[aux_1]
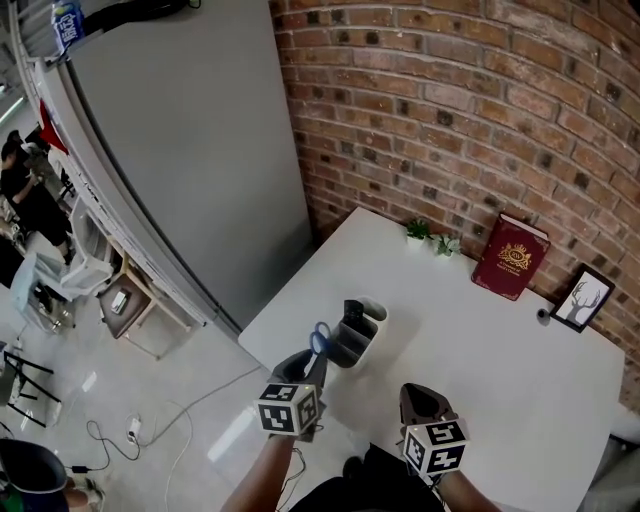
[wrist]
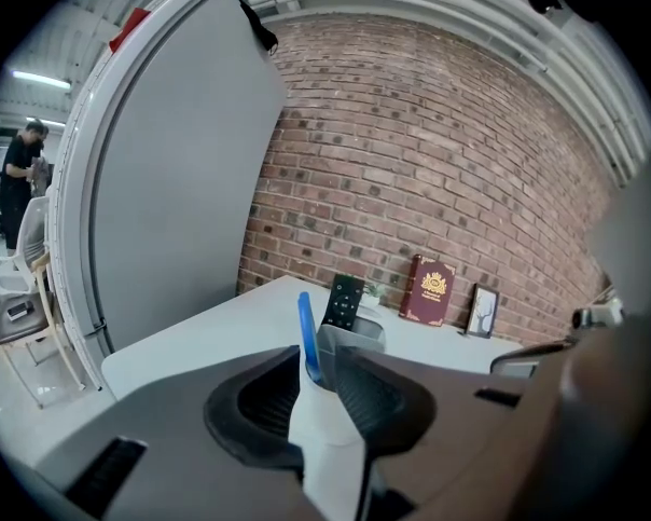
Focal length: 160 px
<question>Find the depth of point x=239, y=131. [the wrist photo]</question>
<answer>38.6 cm</answer>
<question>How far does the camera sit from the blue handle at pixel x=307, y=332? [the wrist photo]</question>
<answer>13.0 cm</answer>
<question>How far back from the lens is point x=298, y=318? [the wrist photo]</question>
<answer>36.4 cm</answer>
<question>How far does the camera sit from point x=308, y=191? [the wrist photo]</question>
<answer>61.4 cm</answer>
